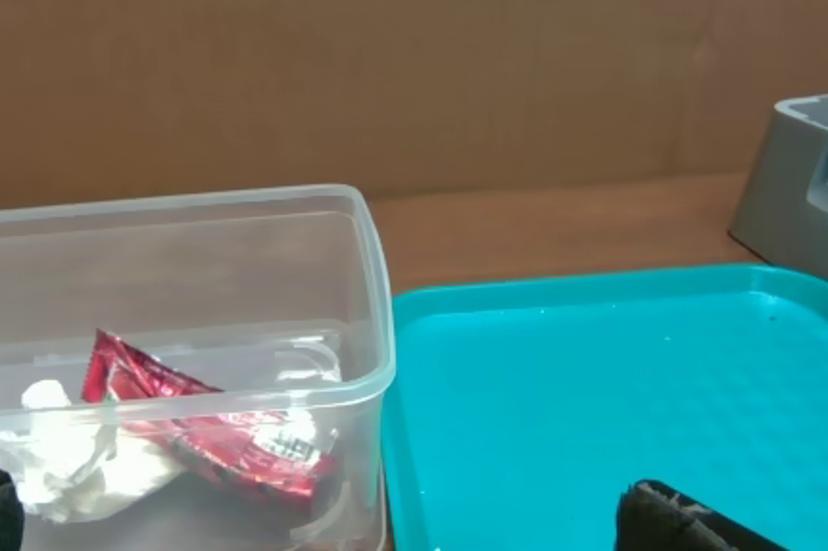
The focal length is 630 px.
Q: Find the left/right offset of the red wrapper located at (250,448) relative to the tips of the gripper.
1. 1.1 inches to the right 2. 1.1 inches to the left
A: 2
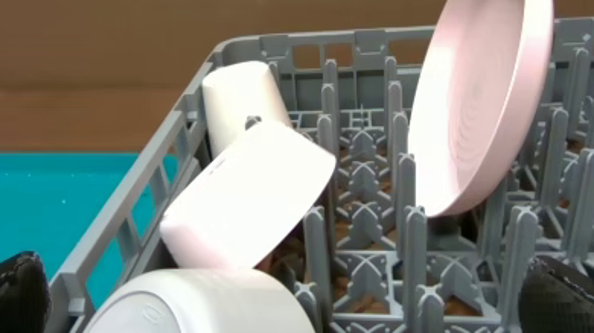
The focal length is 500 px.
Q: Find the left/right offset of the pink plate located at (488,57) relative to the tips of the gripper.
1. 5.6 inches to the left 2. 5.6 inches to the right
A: 2
